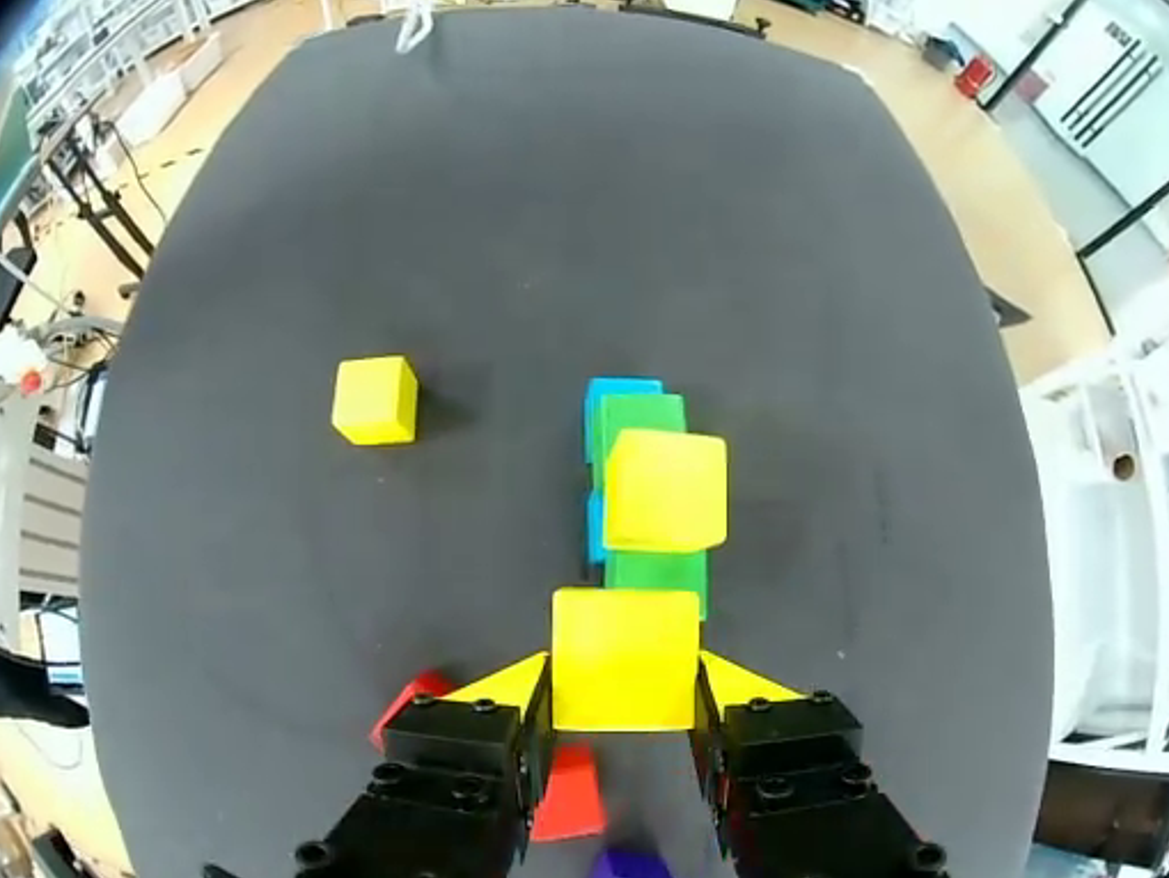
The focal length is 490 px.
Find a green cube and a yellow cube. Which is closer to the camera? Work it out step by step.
Green cube: pixel (622, 409), depth: about 16.0 cm
Yellow cube: pixel (663, 475), depth: about 12.9 cm
Depths: 12.9 < 16.0
Closer: yellow cube
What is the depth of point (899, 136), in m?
0.361
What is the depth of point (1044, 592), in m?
0.251
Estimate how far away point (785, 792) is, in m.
0.067
